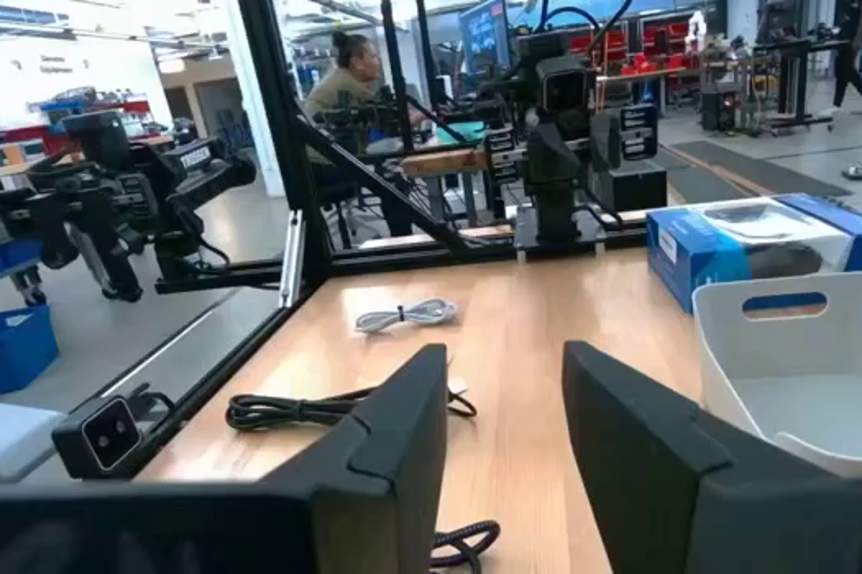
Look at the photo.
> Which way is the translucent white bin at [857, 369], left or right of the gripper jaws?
Right.
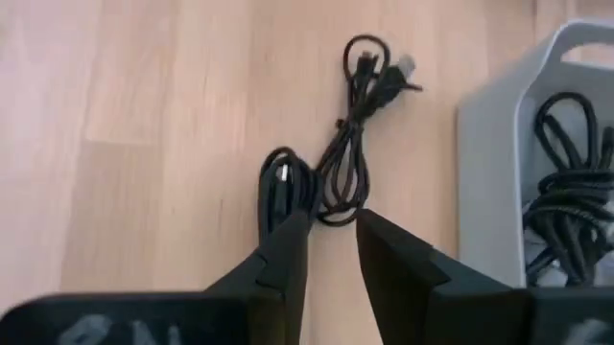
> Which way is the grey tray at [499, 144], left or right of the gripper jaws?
Right.
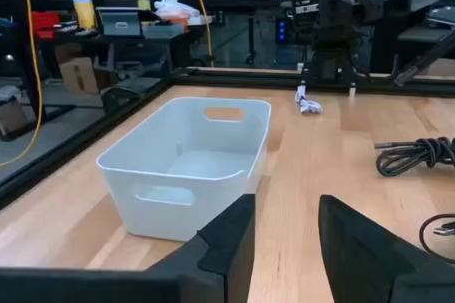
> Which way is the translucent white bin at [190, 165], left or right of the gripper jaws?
Left.
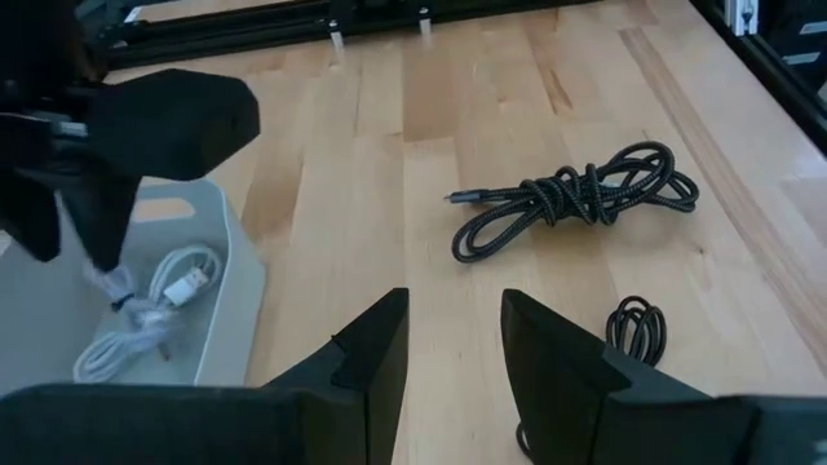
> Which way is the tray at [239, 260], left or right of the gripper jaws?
Left.
